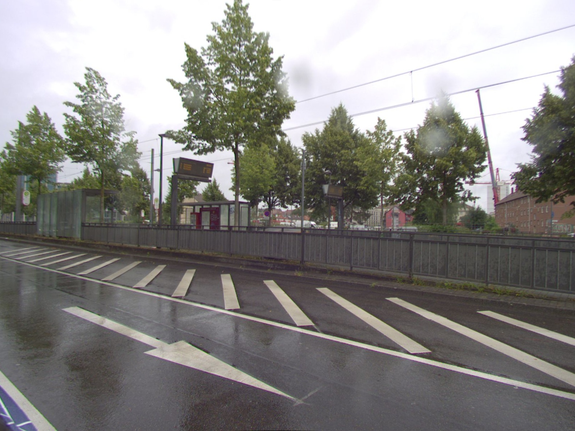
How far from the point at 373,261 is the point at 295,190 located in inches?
1194

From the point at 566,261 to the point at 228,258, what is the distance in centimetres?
819

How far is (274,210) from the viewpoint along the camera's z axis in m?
43.5

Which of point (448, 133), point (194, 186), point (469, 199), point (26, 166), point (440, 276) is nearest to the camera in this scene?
point (440, 276)

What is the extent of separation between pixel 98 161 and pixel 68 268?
694 centimetres

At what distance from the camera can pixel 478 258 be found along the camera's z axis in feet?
22.5

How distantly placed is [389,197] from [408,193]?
188 centimetres

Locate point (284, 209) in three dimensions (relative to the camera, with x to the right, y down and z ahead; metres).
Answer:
(-0.36, -0.73, 43.17)

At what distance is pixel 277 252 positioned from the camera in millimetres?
9968

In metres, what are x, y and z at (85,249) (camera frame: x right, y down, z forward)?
(-9.81, 1.60, 17.18)

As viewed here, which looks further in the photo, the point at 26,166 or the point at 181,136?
the point at 26,166

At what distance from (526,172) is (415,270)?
24.2 metres

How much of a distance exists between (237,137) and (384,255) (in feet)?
18.2

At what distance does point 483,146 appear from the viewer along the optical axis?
28.9 metres

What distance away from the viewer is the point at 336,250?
28.8ft

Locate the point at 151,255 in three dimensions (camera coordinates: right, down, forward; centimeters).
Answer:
(-528, 149, 1376)

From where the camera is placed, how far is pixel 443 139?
28.4 m

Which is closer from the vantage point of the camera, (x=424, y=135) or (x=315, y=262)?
(x=315, y=262)

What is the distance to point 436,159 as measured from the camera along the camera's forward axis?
2938 cm

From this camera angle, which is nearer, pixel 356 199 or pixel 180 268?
pixel 180 268

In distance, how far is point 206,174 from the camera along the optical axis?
14565 mm

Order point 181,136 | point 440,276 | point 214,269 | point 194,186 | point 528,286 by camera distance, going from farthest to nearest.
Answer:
point 194,186, point 181,136, point 214,269, point 440,276, point 528,286

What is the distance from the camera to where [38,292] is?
743 centimetres
